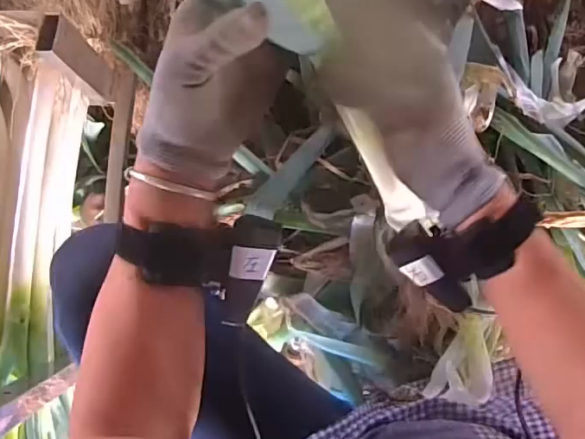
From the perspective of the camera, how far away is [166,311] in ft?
1.018

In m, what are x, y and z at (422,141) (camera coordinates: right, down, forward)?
(0.075, -0.044, 0.298)

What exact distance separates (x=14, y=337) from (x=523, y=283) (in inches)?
17.62

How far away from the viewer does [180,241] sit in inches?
12.46

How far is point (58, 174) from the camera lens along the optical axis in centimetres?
54.8

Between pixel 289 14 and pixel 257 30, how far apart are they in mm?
41

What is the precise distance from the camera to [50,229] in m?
0.532

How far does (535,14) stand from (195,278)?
2.548 ft

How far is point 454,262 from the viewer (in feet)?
1.107

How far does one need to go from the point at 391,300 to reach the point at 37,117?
1.504 ft

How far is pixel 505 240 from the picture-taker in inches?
12.25

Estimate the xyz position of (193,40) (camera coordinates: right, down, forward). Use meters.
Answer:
(-0.053, -0.092, 0.264)

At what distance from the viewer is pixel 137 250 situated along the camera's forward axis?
307 millimetres

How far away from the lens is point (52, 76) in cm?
49.6

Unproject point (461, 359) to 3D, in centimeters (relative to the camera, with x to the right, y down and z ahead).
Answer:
(18.3, 15.9, 55.7)

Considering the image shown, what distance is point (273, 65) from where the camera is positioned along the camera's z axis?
0.329 meters

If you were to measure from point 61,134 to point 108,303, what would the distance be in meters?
0.306
